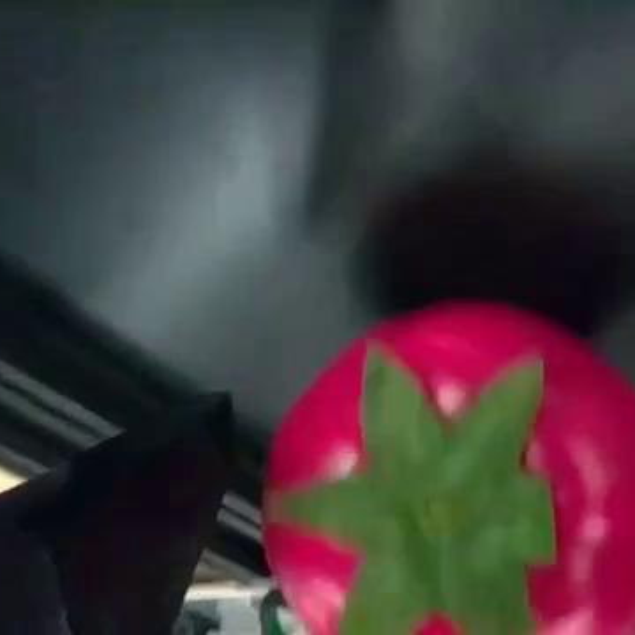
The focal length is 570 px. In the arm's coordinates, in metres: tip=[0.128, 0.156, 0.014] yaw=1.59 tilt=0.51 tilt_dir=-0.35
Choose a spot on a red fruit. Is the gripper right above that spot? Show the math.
Red fruit: pixel (470, 475)
Spot straight below the gripper: (467, 327)
Offset right in the picture ≈ 0.004 m
Offset up in the picture ≈ 0.020 m, after correcting for the viewing angle (in raw pixels, the point is below the landing spot)
Picture right, in the arm's axes = (cos(yaw), sin(yaw)) = (cos(1.59), sin(1.59)) = (-0.019, 1.000)
Picture up, in the arm's axes = (-sin(yaw), cos(yaw)) = (-1.000, -0.019)
Move = offset right · picture right + offset up · picture up = 0.004 · (-0.019, 1.000) + 0.020 · (-1.000, -0.019) = (-0.020, 0.004) m
Target = tip + move = (0.128, 0.156) + (-0.020, 0.004) = (0.108, 0.160) m
Length of the move = √((-0.020)² + 0.004²) = 0.02040 m
Lined up (within 0.02 m)? 0.02040 ≥ 0.02, so no
